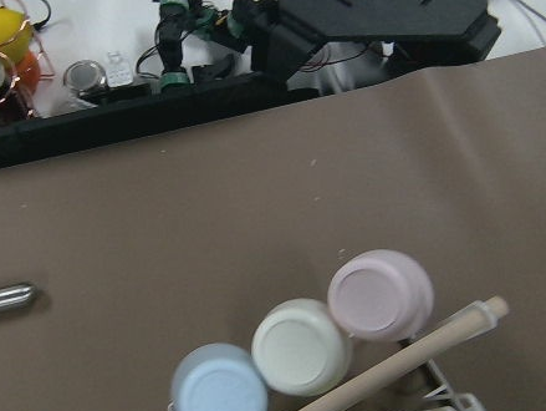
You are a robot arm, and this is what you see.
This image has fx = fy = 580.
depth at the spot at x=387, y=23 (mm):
504
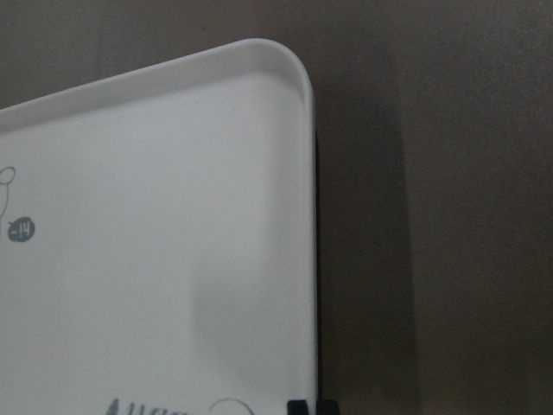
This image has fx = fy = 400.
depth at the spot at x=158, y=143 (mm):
217
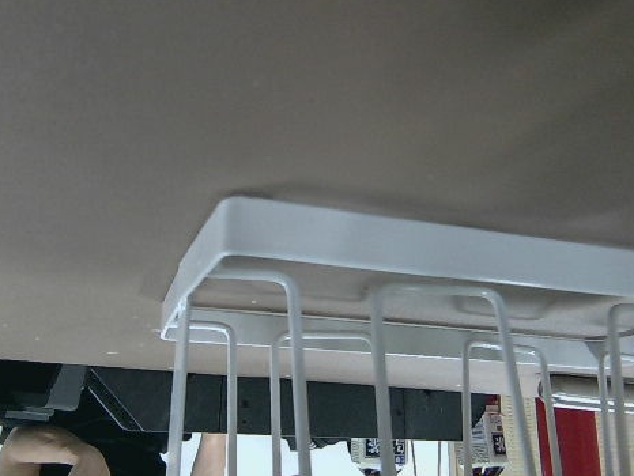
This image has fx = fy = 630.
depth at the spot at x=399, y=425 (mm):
572
